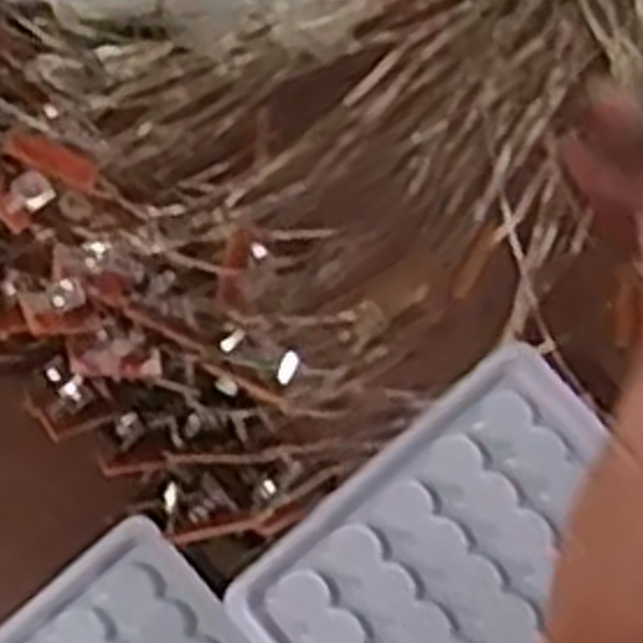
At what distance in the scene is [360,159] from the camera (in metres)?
0.373

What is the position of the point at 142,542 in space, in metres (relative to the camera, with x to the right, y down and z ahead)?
(-0.044, 0.055, 0.353)

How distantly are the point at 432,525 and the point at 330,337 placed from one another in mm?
54

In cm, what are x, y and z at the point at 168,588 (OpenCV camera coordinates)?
(-3.8, 6.6, 35.1)

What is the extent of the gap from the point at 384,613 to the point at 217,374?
0.069 metres

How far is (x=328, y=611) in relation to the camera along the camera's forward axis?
1.099 feet

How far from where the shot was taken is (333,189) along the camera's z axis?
1.221 ft

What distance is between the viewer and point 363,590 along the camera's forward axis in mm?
336

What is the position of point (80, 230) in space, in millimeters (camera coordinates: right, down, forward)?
(-58, -22, 341)

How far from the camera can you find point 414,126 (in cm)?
37.6

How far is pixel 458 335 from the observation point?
0.373 metres

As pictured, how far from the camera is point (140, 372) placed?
339 millimetres

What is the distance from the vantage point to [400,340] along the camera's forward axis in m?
0.369

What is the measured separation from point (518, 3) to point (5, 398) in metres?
0.167

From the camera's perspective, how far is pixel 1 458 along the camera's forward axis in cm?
35.3

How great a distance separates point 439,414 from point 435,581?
3.9 centimetres
